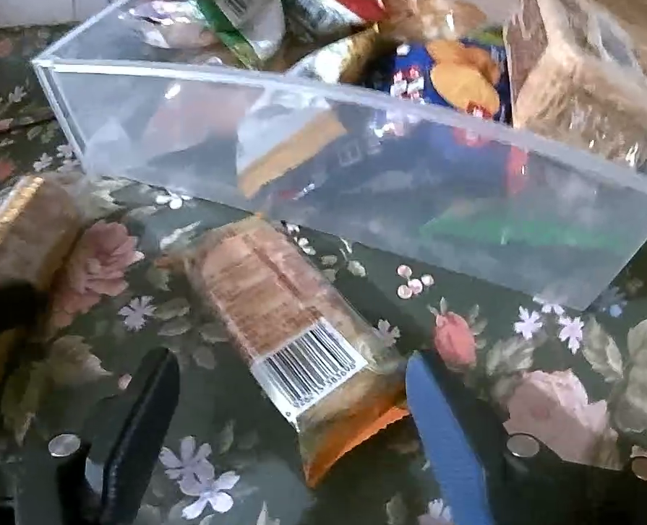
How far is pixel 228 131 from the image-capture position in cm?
15.5

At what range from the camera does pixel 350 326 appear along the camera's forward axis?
129 mm

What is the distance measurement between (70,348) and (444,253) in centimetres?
14.9

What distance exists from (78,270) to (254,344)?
3.95 inches

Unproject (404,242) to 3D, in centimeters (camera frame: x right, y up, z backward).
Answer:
(3.1, 0.8, -17.1)

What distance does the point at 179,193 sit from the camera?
20.2cm

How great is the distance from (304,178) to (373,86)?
53 millimetres

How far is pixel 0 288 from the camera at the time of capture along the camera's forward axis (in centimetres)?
12.6

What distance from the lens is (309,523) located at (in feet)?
0.377

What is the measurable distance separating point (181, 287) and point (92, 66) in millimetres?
95

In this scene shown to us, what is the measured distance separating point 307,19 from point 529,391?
174 mm

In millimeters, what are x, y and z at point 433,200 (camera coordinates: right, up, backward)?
(37, 21, -146)

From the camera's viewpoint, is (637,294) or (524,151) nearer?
(524,151)

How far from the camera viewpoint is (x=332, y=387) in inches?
4.55

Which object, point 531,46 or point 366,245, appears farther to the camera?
point 366,245

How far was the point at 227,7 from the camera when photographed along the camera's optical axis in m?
0.154

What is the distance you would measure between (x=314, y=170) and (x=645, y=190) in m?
0.111

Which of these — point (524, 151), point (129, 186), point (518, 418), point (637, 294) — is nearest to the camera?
point (524, 151)

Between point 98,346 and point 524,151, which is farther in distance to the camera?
point 98,346

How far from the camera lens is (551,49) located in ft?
0.376

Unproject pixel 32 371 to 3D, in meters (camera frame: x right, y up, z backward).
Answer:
(-0.112, -0.043, -0.143)

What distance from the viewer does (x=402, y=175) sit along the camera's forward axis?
0.142m

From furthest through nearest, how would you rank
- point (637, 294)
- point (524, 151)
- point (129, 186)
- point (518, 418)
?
point (129, 186), point (637, 294), point (518, 418), point (524, 151)
